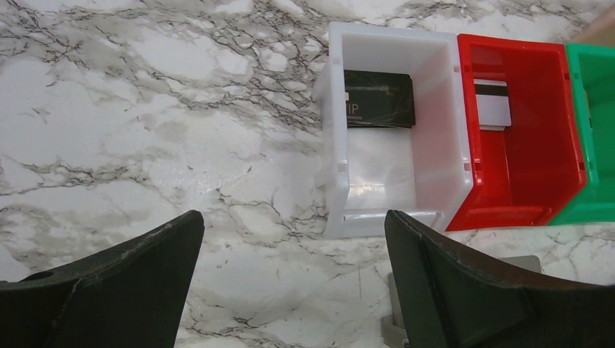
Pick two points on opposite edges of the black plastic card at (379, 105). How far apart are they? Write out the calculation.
Real span ≈ 5.9 cm
Endpoints: (379, 72), (379, 126)
Apparent span = 126 − 72 = 54 px
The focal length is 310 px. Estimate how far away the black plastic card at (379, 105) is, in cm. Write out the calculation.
Depth = focal length × real span / apparent span = 310 × 5.9 / 54 = 33.9 cm
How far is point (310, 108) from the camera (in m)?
0.33
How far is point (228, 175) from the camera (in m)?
0.30
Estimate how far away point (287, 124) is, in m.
0.32
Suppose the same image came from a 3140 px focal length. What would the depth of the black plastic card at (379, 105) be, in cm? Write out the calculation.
Depth = focal length × real span / apparent span = 3140 × 5.9 / 54 = 343.1 cm
